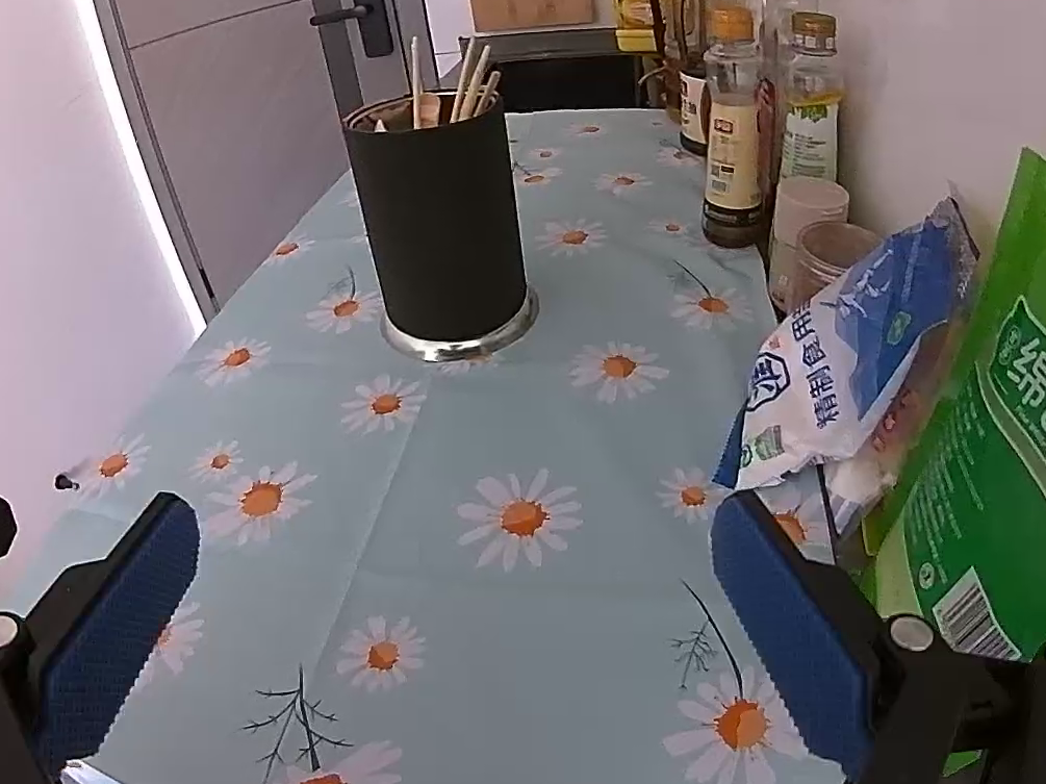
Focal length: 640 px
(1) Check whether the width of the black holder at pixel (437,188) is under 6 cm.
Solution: no
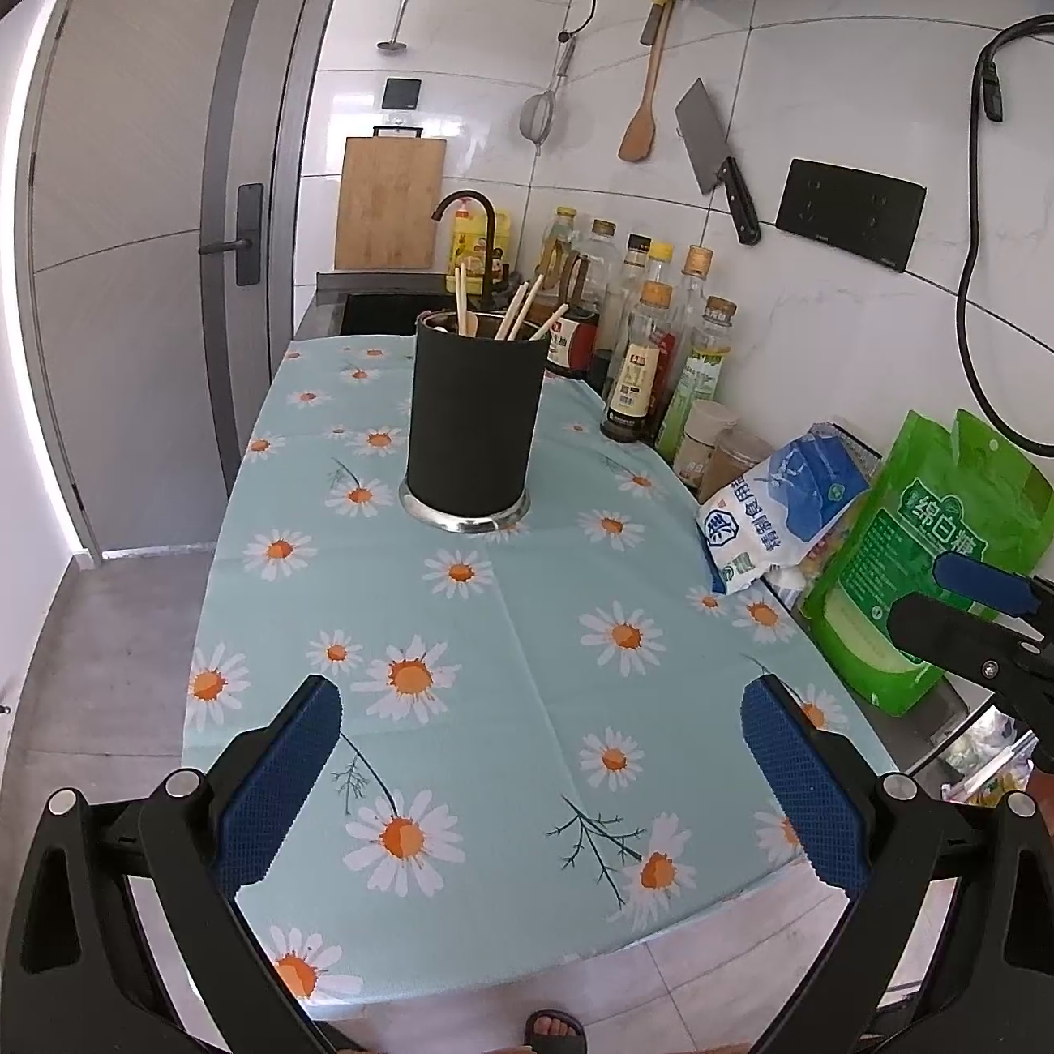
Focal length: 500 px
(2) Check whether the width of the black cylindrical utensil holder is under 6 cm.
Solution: no
